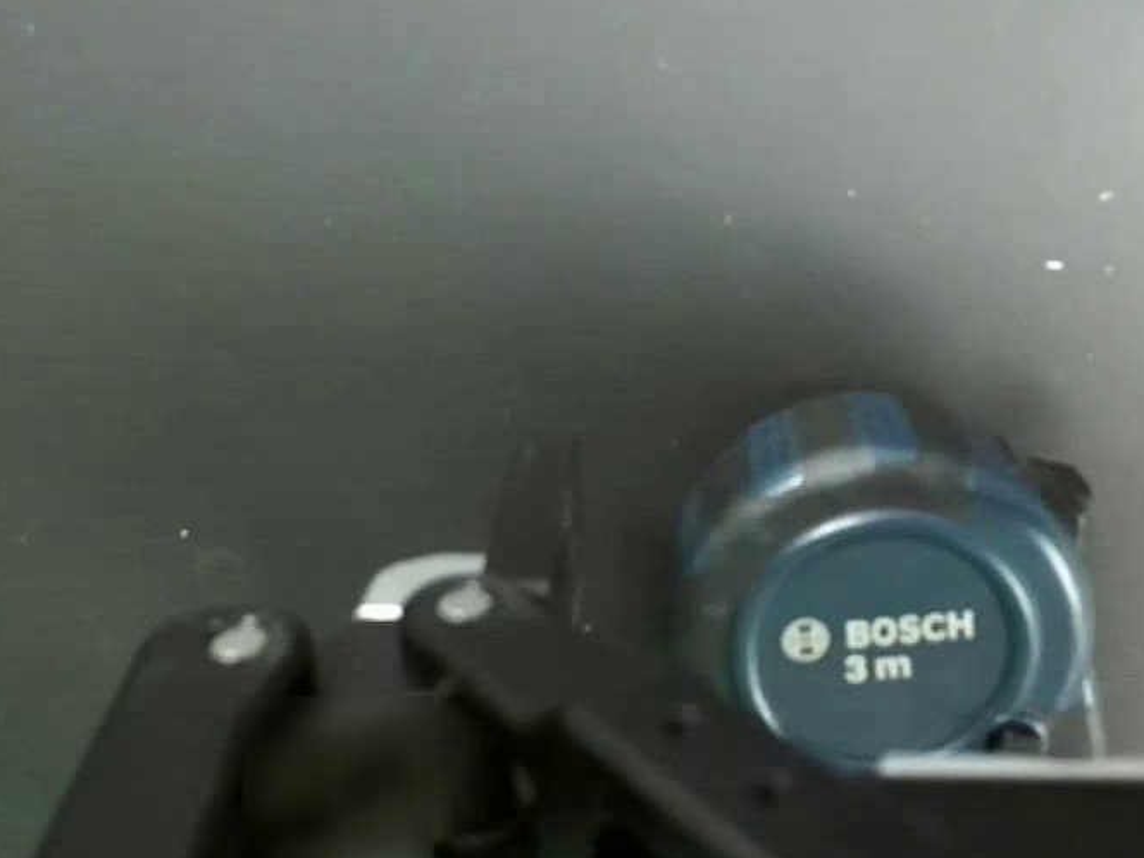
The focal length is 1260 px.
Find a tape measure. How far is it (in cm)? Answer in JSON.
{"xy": [884, 617], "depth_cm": 17.4}
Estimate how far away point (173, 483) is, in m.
0.208
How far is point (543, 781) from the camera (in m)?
0.095
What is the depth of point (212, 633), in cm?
10.6
